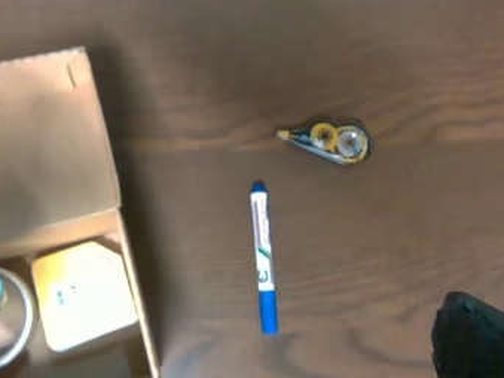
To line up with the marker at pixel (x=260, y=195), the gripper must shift right.
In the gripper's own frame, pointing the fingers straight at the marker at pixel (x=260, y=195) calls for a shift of 6.3 cm right and 16.3 cm down.
